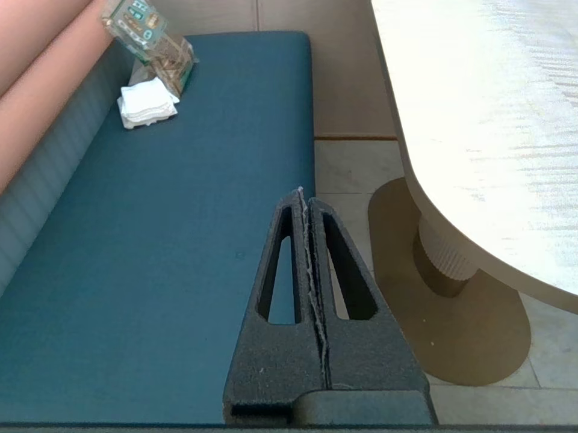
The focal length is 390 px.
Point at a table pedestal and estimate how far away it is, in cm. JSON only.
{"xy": [456, 308], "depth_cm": 116.3}
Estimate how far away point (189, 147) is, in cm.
96.9
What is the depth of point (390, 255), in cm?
130.4
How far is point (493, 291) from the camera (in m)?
1.19
